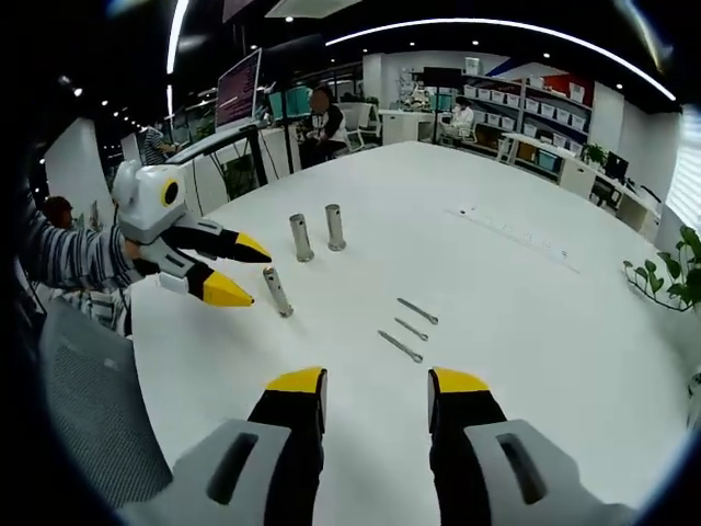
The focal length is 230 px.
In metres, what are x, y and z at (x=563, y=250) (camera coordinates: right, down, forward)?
(0.384, -0.033, 0.325)

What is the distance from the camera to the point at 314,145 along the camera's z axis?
6.726 ft

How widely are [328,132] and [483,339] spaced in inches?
93.37

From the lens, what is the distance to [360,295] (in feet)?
0.874

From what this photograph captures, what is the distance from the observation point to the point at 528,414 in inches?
5.57

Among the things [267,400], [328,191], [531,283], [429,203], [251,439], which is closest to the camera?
[251,439]

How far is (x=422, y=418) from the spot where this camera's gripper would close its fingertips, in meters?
0.084

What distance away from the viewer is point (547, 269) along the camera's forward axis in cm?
28.9

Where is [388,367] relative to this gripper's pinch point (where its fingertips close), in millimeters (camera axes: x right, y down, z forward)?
(17, 30, 73)

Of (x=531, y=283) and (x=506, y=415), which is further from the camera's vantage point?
(x=531, y=283)

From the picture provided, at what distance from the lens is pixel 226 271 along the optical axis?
305 mm

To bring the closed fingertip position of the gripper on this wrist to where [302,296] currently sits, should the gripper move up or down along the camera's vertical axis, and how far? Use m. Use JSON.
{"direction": "up", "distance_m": 0.028}

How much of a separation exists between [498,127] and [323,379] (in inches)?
215.02

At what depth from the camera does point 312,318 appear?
0.243 meters

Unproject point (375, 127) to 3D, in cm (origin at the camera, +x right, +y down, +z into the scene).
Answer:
(15.3, -222.4, 319.9)

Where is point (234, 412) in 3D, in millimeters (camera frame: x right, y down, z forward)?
(-120, 134, 157)

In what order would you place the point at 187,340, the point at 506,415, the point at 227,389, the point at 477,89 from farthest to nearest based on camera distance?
1. the point at 477,89
2. the point at 187,340
3. the point at 227,389
4. the point at 506,415

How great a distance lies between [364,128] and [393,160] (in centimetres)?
286.7

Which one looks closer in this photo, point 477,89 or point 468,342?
point 468,342

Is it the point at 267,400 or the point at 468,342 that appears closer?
the point at 267,400

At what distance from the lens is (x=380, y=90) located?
15.150 ft

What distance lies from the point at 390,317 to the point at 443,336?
6.0cm

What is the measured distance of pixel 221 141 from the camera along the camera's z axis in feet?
1.467

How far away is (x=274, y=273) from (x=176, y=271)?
0.317 feet

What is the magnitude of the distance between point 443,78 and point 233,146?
3255mm

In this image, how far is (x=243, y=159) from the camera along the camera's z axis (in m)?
1.868

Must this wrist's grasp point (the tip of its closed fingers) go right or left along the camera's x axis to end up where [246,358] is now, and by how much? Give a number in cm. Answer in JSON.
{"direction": "left", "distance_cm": 12.6}
